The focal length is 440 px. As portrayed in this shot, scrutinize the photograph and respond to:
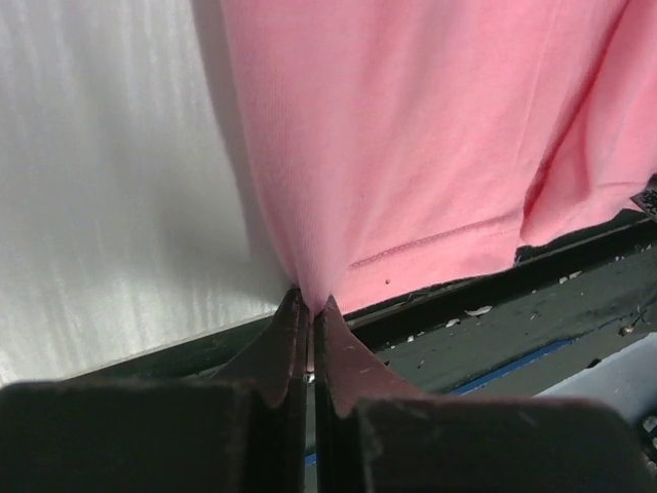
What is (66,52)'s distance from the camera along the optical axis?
0.079 m

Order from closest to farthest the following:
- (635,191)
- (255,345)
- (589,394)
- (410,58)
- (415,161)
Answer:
1. (255,345)
2. (410,58)
3. (415,161)
4. (635,191)
5. (589,394)

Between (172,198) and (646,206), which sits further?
(646,206)

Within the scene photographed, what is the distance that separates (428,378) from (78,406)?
21.8 centimetres

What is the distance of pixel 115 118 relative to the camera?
90 millimetres

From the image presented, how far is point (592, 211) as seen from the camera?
0.643ft

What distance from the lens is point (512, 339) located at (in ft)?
0.830

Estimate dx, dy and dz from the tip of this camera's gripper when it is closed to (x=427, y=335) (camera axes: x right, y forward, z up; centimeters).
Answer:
(5.2, 5.7, -2.2)

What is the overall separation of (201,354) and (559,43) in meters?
0.151

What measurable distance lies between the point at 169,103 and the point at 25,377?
8.5 centimetres

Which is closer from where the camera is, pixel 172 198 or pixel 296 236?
pixel 172 198

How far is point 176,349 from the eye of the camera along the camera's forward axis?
13.7 centimetres

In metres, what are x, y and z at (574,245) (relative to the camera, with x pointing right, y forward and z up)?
(0.135, 0.248, 0.000)

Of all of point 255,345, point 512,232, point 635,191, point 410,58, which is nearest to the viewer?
point 255,345

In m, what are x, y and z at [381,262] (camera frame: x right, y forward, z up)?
(0.018, 0.154, -0.005)

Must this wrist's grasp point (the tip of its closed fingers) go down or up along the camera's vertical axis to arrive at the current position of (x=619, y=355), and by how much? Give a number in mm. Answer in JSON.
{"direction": "down", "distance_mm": 70}

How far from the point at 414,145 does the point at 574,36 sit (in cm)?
6.3

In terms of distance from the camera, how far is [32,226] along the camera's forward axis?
0.308 feet

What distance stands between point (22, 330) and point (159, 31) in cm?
8.0

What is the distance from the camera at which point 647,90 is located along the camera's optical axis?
168 millimetres

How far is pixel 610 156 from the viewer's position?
17.3 centimetres

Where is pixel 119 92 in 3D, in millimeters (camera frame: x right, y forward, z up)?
(-42, 88, 31)

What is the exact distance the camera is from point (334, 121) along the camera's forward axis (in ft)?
0.376

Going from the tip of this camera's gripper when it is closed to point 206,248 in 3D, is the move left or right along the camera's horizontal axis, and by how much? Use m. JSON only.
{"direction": "left", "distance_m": 0.027}

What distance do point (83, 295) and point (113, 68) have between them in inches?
2.26

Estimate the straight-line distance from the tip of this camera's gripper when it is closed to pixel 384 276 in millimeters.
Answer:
29
